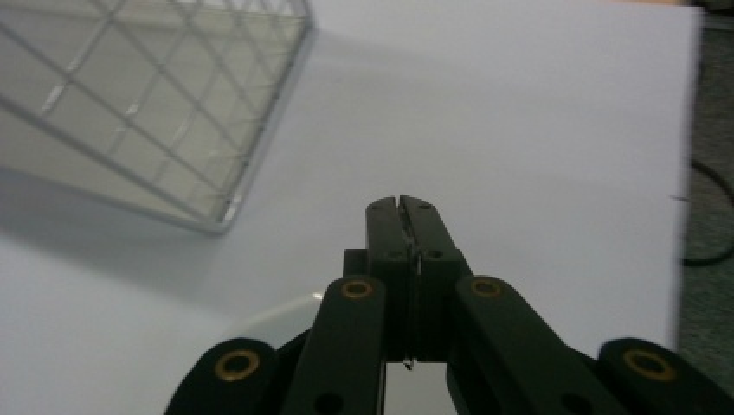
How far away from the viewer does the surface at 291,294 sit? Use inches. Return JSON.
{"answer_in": 8.0}
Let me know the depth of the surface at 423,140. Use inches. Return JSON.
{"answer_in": 8.7}
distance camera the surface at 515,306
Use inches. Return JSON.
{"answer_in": 2.6}
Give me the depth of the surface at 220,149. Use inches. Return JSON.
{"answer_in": 9.0}
